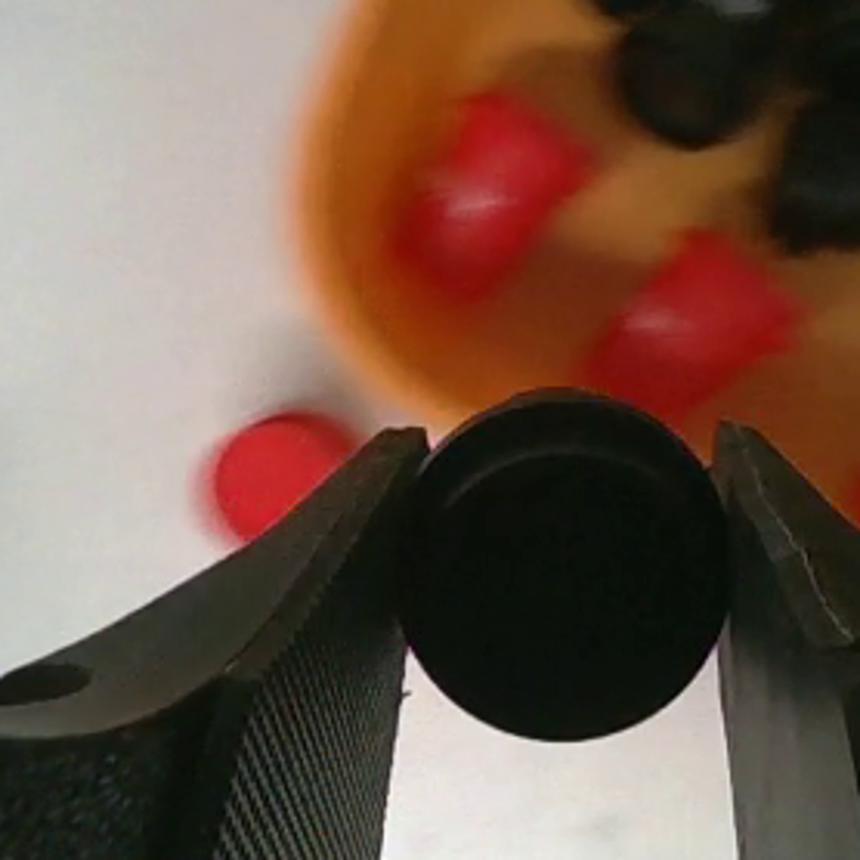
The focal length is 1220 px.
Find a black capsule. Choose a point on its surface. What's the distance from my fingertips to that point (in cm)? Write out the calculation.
Where the fingertips would meet: pixel (522, 468), depth ≈ 14.9 cm
Black capsule: pixel (561, 576), depth ≈ 12.3 cm
Ahead = object depth - fingertip depth = 12.3 - 14.9 = -2.6 cm
Right of the fingertips ≈ 0.5 cm
Down from the fingertips ≈ 0.8 cm
Straight-line distance = √(ahead² + right² + down²) = √((-2.6)² + 0.5² + 0.8²) = 2.8 cm
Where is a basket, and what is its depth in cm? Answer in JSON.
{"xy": [382, 35], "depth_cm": 23.7}
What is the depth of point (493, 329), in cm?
27.8
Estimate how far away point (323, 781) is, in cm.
8.8
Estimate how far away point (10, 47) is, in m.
0.297
